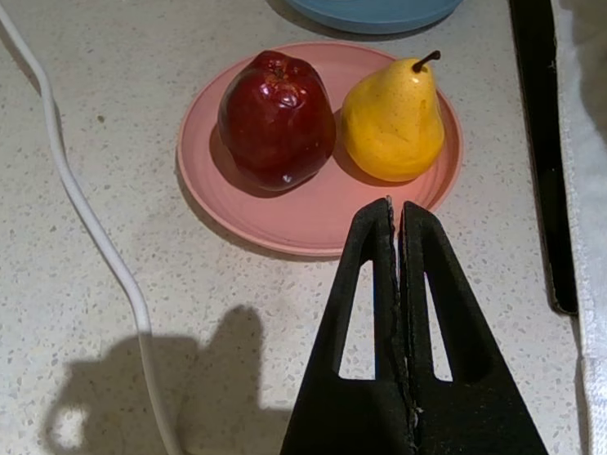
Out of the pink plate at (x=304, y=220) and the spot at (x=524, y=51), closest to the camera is the pink plate at (x=304, y=220).
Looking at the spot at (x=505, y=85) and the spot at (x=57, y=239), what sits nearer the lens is the spot at (x=57, y=239).
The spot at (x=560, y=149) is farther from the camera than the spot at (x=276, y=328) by 6.9 centimeters.
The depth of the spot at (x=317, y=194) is 39.7 centimeters.
